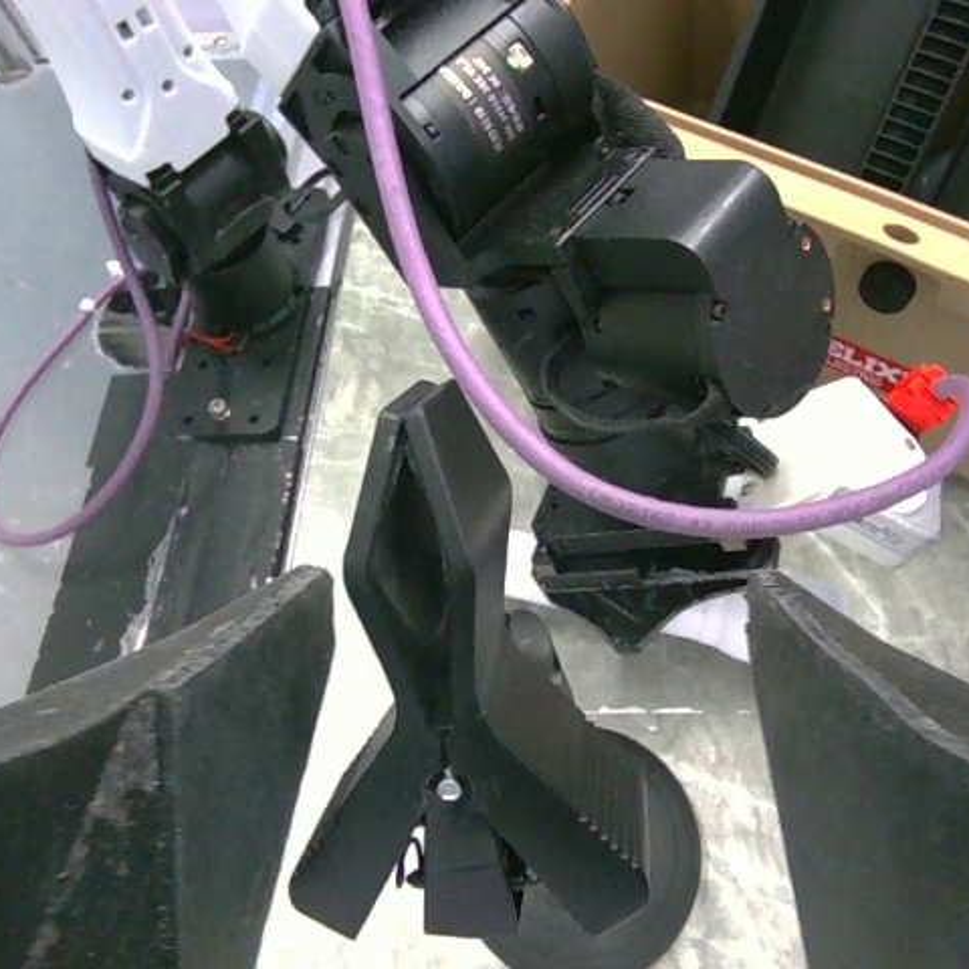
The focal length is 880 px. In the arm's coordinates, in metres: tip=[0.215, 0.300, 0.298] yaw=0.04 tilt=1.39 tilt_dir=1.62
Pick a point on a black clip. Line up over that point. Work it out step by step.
Black clip: pixel (475, 687)
Where the gripper would land: (535, 590)
Offset right in the image ≈ -0.005 m
Offset up in the image ≈ -0.025 m
Image right, in the arm's axes = (cos(yaw), sin(yaw)) = (cos(0.04), sin(0.04)) = (0.999, 0.040)
Image up, in the arm's axes = (-sin(yaw), cos(yaw)) = (-0.040, 0.999)
Move = offset right * image right + offset up * image up = -0.005 * (0.999, 0.040) + (-0.025) * (-0.040, 0.999) = (-0.004, -0.025) m
Goal = tip + move = (0.215, 0.300) + (-0.004, -0.025) = (0.211, 0.275) m
Distance to move = sqrt((-0.004)^2 + (-0.025)^2) = 0.025 m
Already lined up (within 0.02 m)? 0.025 >= 0.02, so no
